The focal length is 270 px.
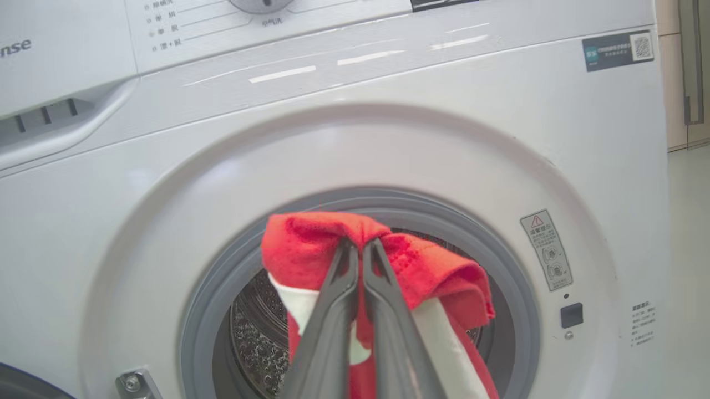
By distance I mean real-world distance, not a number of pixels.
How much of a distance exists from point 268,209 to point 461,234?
14.6 centimetres

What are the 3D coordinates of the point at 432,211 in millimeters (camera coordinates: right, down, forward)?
(59, 0, 204)

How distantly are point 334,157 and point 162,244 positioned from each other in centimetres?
13.9

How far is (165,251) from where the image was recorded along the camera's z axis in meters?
0.192

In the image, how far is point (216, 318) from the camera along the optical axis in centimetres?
20.6

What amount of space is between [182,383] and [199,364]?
2.3 cm

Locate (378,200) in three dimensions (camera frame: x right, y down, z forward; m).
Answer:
(0.017, -0.009, 0.199)

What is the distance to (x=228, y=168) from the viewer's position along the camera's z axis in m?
0.189

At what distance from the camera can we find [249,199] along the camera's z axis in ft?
0.630

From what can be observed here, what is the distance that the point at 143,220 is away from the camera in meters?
0.188

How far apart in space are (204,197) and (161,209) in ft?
0.105

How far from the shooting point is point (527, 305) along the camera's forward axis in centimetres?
21.6

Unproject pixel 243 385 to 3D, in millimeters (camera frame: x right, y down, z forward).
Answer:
(-104, 162, 246)

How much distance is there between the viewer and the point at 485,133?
7.57 inches

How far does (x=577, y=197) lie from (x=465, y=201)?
0.087m

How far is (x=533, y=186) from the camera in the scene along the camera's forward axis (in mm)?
204

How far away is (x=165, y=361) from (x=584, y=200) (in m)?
0.348

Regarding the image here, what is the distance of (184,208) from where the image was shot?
0.190 m
